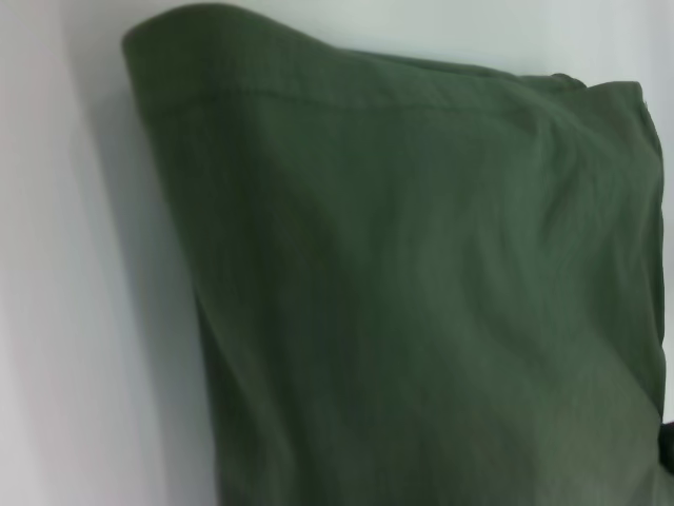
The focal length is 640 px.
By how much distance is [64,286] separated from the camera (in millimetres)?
142

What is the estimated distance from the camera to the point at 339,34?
218 mm

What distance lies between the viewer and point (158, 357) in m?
0.158

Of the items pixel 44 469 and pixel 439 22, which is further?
pixel 439 22

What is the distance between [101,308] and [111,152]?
0.123 feet

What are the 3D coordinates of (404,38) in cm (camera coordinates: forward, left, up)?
(24.4, -2.8, 8.3)

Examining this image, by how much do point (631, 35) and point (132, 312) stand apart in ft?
1.350

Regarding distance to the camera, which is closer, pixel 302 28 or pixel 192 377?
pixel 192 377

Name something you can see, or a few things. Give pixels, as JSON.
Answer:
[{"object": "shirt", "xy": [422, 295]}]

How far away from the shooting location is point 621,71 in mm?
418

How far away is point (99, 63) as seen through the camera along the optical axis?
15.5 cm

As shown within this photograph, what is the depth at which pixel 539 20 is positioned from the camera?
0.331 m

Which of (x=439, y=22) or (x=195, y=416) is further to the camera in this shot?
(x=439, y=22)

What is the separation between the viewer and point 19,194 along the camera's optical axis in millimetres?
138

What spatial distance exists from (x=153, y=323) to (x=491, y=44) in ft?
0.694

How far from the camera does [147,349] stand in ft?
0.511

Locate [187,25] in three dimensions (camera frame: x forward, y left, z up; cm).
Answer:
(15.5, 3.4, 5.5)
